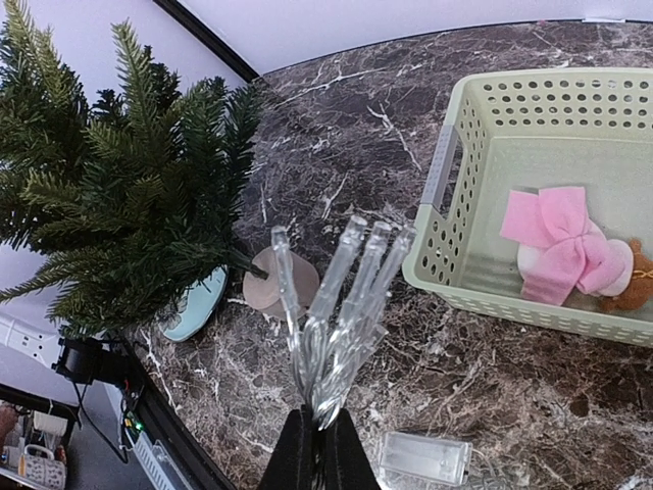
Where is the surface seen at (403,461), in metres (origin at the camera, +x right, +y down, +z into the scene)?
(0.072, 0.181, 0.248)

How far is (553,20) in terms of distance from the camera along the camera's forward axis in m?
0.350

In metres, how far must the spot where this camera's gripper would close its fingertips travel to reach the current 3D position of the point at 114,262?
0.180

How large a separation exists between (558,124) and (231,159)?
0.309 metres

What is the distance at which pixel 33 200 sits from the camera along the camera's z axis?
16.2 centimetres

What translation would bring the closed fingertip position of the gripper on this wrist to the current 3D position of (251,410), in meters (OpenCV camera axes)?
(-0.077, 0.140, 0.279)

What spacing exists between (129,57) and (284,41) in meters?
0.640

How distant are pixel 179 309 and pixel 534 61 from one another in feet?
2.091

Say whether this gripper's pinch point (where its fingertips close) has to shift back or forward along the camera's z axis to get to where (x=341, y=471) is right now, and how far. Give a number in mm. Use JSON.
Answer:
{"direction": "back", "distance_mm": 31}

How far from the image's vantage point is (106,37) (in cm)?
60.8

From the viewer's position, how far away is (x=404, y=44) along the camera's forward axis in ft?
1.669

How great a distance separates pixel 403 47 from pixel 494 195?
0.344 meters

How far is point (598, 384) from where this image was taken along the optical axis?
185mm

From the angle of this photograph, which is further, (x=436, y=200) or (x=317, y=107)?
(x=317, y=107)

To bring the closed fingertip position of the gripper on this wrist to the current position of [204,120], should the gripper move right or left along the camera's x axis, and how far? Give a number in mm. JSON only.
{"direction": "left", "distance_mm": 77}

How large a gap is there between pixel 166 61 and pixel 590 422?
38.87 inches

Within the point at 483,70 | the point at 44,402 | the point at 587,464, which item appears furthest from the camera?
the point at 44,402

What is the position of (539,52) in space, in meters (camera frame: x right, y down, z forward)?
(0.282, -0.245, 0.335)

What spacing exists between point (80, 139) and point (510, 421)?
377 mm

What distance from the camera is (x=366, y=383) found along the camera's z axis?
306 mm

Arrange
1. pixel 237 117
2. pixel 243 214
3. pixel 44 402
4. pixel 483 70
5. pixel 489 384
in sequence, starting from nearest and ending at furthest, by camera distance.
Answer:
pixel 489 384 → pixel 237 117 → pixel 483 70 → pixel 243 214 → pixel 44 402

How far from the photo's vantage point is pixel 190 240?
22.7 centimetres

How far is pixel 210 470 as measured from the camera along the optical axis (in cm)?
36.5

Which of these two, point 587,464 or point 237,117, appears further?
point 237,117

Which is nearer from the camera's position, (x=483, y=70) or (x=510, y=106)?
(x=510, y=106)

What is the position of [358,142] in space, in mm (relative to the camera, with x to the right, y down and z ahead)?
(57, -142, 464)

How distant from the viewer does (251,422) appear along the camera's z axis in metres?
0.364
